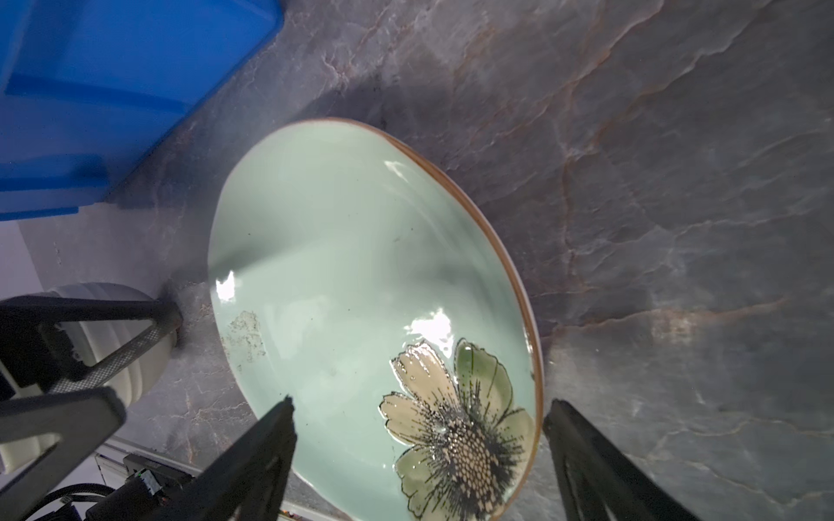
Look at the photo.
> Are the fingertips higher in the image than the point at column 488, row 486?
Yes.
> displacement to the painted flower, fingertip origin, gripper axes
The painted flower is 1.9 cm right, 5.6 cm down and 1.6 cm forward.
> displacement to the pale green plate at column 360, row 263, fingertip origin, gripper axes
The pale green plate is 2.9 cm left, 1.7 cm up and 6.6 cm forward.
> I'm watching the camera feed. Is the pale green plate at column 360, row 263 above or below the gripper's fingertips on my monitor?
In the camera image, the pale green plate at column 360, row 263 is above the gripper's fingertips.
